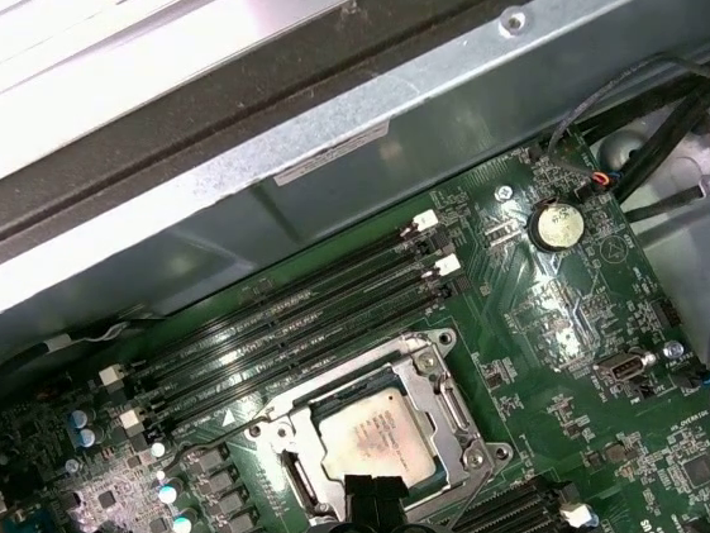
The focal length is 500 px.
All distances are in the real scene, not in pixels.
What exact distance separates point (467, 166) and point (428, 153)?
0.197 feet

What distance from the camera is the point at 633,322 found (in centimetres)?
22.4

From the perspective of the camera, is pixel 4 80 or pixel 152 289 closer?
pixel 152 289

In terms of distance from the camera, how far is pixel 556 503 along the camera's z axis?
207 millimetres

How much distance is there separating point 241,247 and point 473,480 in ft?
0.465

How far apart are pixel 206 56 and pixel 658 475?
0.285 m

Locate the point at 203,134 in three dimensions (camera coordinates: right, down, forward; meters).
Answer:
(-0.023, -0.020, 0.077)

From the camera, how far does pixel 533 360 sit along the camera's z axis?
0.729 feet

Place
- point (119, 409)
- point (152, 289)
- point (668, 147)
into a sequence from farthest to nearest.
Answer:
1. point (668, 147)
2. point (119, 409)
3. point (152, 289)

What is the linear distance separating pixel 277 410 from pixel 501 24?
0.182 metres

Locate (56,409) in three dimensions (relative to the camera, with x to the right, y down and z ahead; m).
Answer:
(-0.137, 0.066, 0.220)

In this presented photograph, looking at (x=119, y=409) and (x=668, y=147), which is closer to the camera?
(x=119, y=409)

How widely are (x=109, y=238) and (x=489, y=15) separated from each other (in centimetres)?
6.8

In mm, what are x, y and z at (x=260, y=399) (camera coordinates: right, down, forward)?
(-42, 59, 220)

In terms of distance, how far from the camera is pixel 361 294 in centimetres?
22.2

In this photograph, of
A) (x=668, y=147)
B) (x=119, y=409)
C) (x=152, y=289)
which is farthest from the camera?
(x=668, y=147)

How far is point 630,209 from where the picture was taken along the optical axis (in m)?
0.243

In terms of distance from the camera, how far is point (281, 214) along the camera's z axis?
152mm

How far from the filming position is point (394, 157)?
6.00 inches

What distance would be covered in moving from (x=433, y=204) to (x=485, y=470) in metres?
0.118

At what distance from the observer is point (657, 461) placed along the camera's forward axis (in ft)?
0.718

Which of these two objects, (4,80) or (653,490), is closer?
(653,490)

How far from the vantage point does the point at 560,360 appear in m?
0.222
